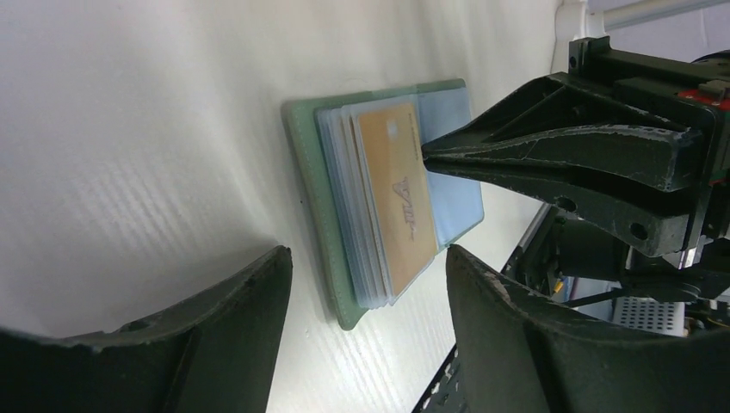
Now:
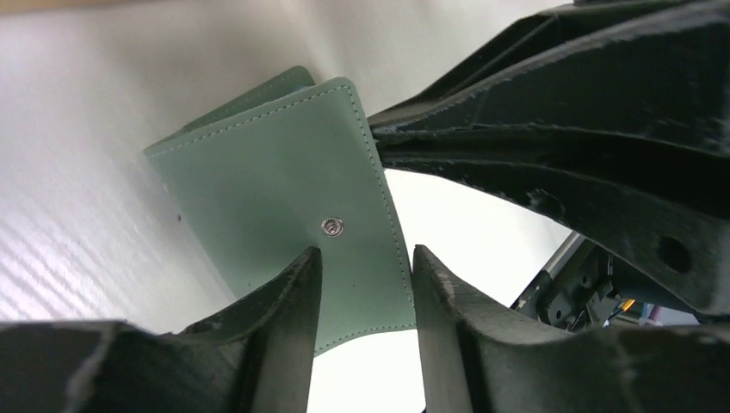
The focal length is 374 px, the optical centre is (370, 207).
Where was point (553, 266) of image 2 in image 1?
[524, 243]
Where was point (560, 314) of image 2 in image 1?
[531, 279]
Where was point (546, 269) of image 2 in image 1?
[520, 245]
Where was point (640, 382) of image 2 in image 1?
on the gripper
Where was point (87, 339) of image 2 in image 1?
on the gripper
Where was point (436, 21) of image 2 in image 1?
[475, 34]
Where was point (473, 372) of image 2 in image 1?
on the gripper
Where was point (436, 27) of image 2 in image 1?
[475, 38]
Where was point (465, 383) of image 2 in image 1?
on the gripper
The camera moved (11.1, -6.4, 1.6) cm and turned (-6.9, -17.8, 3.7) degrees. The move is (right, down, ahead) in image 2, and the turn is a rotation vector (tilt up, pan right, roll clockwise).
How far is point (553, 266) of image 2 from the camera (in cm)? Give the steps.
Match in image 1: (524, 243)
Lens distortion: small
Without the rotation = (524, 243) rotated by (6.9, 17.8, -3.7) degrees = (686, 184)
Disparity in x = 686 − 553 = 133 px
Pixels from centre = 686 − 370 = 316 px
Depth = (focal length × move right − pixels from centre × move ahead) ÷ disparity = (374 × 11.1 − 316 × 1.6) ÷ 133 = (4151.4 − 505.6) ÷ 133 = 3645.8 ÷ 133 = 27.4 cm
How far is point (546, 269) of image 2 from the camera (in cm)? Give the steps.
Match in image 1: (520, 245)
Lens distortion: small
Without the rotation = (520, 245) rotated by (6.9, 17.8, -3.7) degrees = (680, 187)
Disparity in x = 680 − 546 = 134 px
Pixels from centre = 680 − 370 = 310 px
Depth = (focal length × move right − pixels from centre × move ahead) ÷ disparity = (374 × 11.1 − 310 × 1.6) ÷ 134 = (4151.4 − 496) ÷ 134 = 3655.4 ÷ 134 = 27.3 cm
